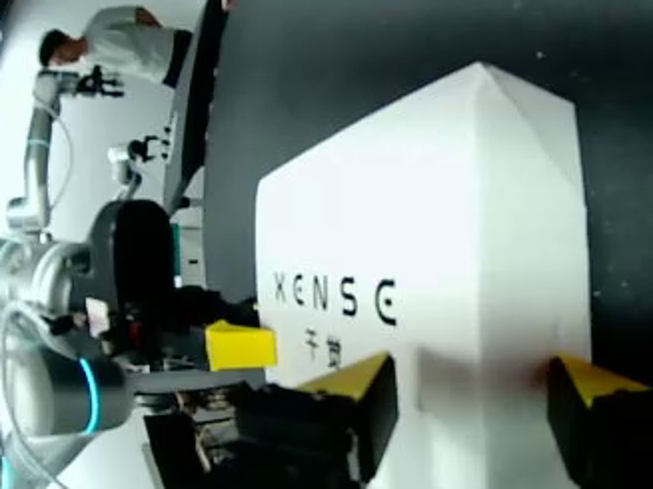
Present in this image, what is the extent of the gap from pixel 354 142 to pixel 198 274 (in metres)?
2.835

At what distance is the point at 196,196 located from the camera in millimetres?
2384

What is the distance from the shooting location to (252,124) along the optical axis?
463 mm

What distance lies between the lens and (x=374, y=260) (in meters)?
0.128

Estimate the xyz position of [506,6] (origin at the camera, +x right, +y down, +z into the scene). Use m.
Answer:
(0.066, -0.094, 0.134)

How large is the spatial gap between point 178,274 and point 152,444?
51.70 inches

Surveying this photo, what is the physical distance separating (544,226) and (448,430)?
0.197ft

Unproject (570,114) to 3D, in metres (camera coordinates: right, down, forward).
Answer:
(0.074, -0.040, 0.108)

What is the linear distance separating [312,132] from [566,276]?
232 mm

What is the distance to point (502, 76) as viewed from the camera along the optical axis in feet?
0.304

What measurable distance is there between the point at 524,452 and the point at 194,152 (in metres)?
1.329

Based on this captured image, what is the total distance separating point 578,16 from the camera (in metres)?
0.106

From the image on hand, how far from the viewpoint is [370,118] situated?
0.132m

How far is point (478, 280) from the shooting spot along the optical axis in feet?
0.292

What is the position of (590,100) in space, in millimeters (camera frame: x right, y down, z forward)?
(80, -45, 105)

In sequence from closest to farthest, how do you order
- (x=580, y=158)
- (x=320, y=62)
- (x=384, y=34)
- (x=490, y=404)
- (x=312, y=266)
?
(x=490, y=404)
(x=580, y=158)
(x=312, y=266)
(x=384, y=34)
(x=320, y=62)

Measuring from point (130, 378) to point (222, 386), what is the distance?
44.6 cm

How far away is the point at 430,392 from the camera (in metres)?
0.106

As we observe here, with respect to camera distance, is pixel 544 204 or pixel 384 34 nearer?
pixel 544 204

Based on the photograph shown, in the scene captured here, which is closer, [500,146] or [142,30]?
[500,146]

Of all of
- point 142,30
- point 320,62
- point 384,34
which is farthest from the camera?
point 142,30

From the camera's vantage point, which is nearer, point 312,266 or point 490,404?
point 490,404

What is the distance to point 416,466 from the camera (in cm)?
11.5
